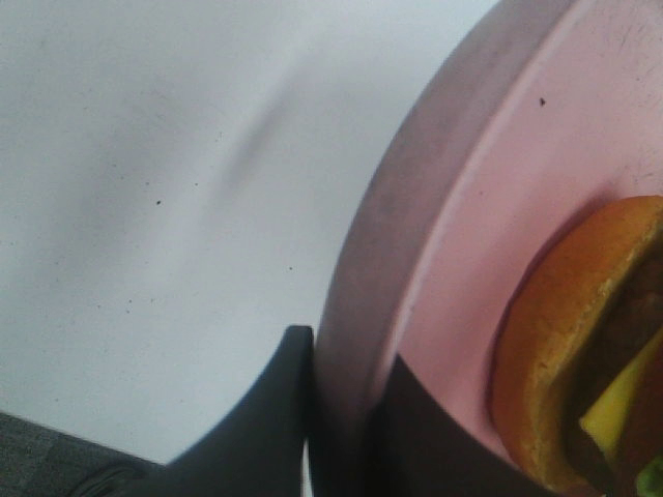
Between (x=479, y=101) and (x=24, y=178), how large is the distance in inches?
6.70

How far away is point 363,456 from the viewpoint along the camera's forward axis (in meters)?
0.080

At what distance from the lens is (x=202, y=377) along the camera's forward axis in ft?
0.795

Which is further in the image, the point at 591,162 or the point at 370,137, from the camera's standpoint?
the point at 370,137

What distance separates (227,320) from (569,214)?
162 mm

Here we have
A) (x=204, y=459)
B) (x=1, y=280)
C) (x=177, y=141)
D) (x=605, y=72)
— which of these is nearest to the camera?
(x=204, y=459)

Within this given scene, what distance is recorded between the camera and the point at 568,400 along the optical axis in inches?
5.43

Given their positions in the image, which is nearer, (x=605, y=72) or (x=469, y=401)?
(x=605, y=72)

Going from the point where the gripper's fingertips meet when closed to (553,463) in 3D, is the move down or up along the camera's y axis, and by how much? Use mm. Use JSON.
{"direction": "down", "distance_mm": 33}

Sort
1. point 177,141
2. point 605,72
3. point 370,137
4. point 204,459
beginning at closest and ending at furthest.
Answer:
point 204,459 → point 605,72 → point 177,141 → point 370,137

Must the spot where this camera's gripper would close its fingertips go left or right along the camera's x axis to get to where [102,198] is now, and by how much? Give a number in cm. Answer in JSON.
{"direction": "left", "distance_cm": 8.9}

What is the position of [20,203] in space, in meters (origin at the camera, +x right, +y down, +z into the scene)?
(-0.110, -0.009, 0.184)

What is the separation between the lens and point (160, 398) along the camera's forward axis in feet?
0.755

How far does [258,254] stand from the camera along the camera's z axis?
25.3 cm

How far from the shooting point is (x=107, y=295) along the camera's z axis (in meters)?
0.208

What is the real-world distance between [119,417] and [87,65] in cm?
14.2

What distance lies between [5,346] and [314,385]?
15.0 cm

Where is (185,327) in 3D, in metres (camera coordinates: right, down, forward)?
(-0.065, 0.044, 0.233)

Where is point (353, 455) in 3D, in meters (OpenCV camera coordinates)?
(0.003, 0.035, 0.080)

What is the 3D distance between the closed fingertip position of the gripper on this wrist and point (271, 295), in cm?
14.5

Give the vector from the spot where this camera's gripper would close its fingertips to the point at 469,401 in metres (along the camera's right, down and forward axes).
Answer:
(0.038, 0.016, 0.022)

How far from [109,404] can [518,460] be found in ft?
0.524

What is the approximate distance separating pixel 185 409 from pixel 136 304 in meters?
0.058

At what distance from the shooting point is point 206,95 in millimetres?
225

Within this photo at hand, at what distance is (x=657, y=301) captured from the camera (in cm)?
13.0

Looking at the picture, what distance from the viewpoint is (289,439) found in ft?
0.237
